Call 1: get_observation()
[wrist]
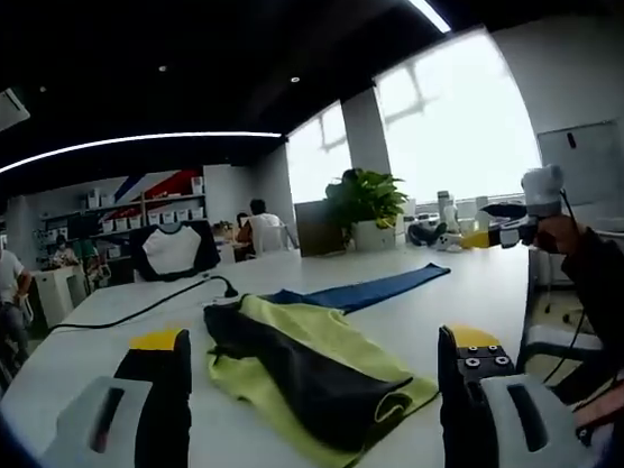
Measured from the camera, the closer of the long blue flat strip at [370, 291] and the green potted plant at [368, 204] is the long blue flat strip.
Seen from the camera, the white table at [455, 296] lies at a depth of 0.352 meters.
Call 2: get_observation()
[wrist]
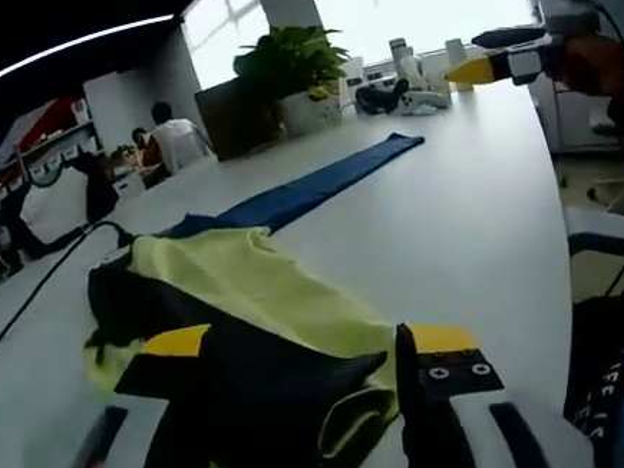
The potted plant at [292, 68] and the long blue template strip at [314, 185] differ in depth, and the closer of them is the long blue template strip.
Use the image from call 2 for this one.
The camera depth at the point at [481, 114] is 0.496 meters.
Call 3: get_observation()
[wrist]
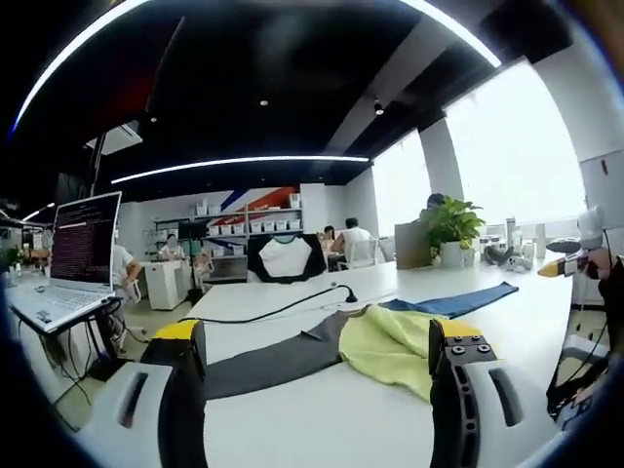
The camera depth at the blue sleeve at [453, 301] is 0.454 meters.
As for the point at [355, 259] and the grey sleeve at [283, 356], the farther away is the point at [355, 259].
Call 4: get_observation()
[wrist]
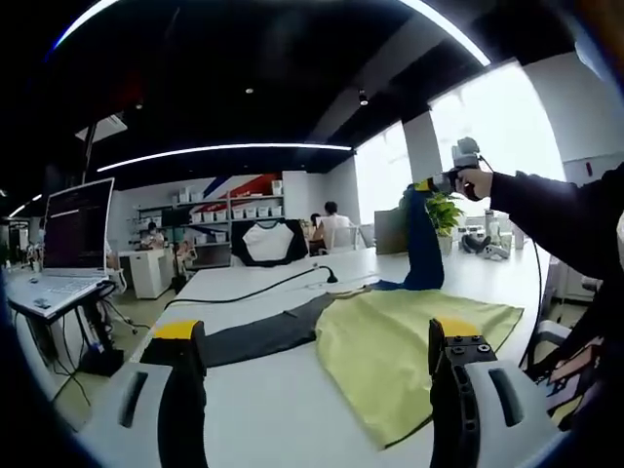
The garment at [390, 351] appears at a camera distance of 0.249 meters.
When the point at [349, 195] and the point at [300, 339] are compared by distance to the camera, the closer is the point at [300, 339].
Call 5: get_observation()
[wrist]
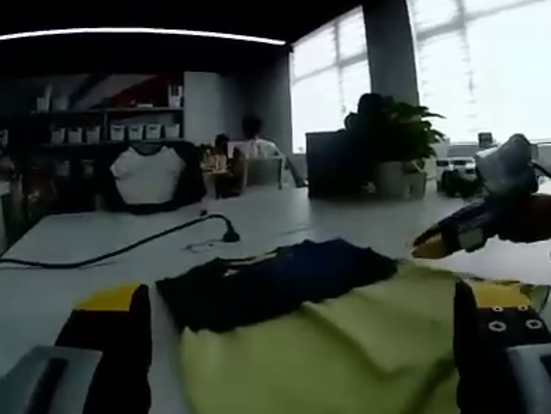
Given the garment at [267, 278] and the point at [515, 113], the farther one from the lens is the point at [515, 113].
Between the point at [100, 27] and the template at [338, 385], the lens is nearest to the template at [338, 385].
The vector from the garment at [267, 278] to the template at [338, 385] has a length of 0.226 meters.
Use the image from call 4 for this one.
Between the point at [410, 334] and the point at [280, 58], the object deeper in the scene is the point at [280, 58].
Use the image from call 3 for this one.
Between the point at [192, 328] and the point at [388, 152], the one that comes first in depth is the point at [192, 328].
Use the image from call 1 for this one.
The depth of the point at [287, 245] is 3.088 meters.
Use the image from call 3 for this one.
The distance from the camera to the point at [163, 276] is 2.452 meters.
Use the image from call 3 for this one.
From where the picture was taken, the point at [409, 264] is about 1.050 meters away.
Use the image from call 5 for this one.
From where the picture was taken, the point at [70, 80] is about 4.033 meters away.
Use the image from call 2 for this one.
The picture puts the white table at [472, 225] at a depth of 0.219 meters.
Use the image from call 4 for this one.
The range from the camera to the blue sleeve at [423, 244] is 0.478 meters.
